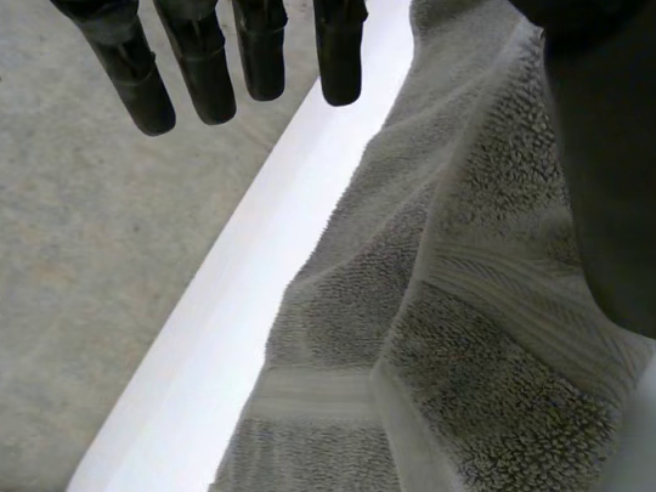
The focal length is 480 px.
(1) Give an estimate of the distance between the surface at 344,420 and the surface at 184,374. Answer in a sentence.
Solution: It's about 0.341 m.
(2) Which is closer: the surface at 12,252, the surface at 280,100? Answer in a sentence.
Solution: Pretty sure it's the surface at 12,252.
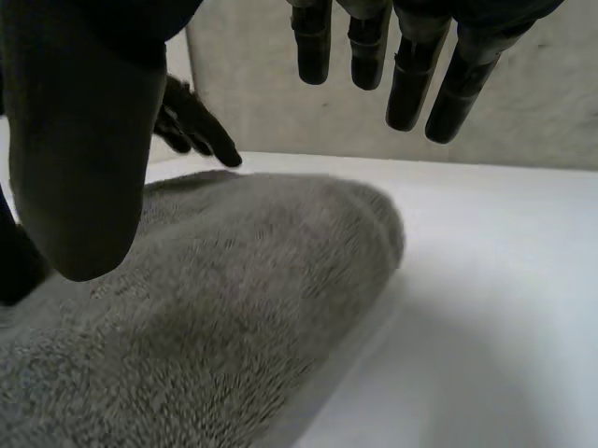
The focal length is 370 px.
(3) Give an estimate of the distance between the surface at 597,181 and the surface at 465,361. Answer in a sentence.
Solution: It's about 0.394 m.
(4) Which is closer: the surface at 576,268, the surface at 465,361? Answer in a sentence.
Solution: Pretty sure it's the surface at 465,361.
